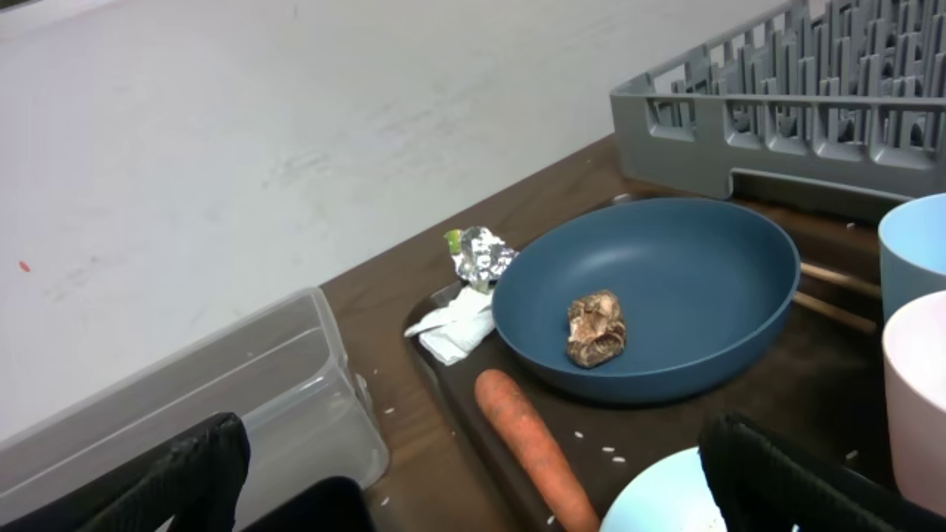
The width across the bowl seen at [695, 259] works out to 19 centimeters.
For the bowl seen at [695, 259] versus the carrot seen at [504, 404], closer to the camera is the carrot.
